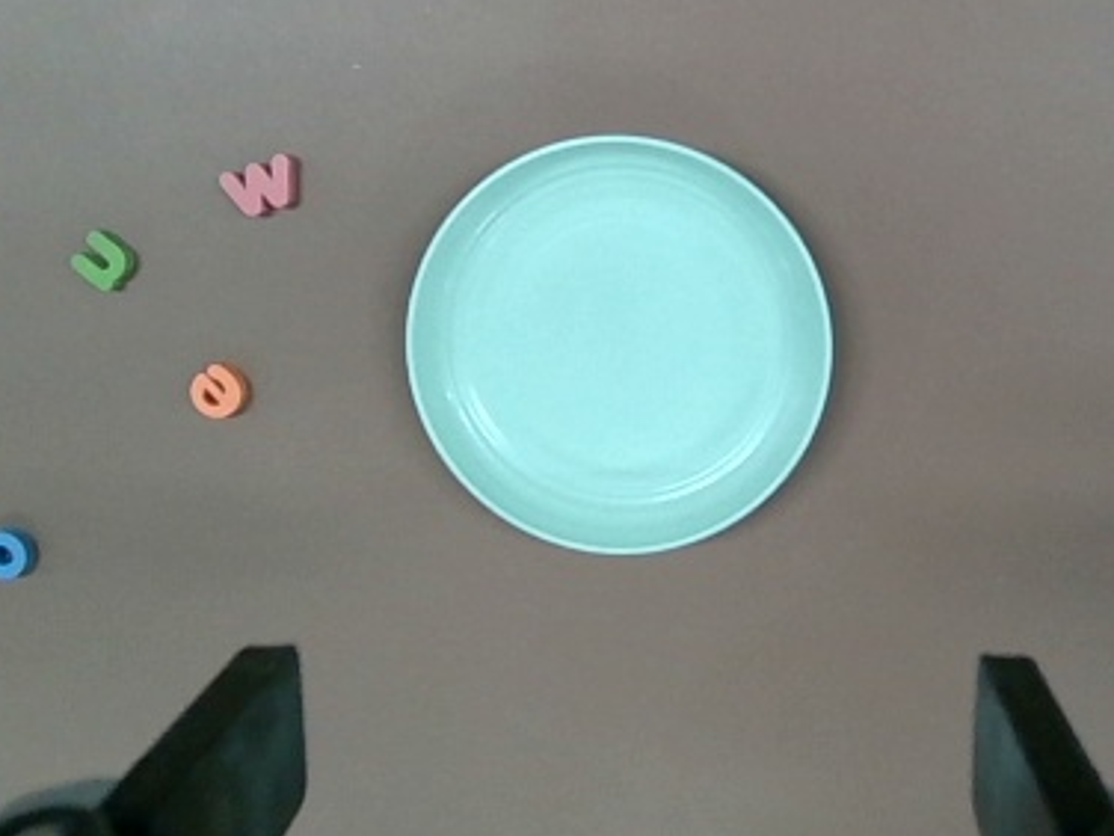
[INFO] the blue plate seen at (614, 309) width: 19.9 cm
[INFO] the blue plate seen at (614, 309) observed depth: 55.2 cm
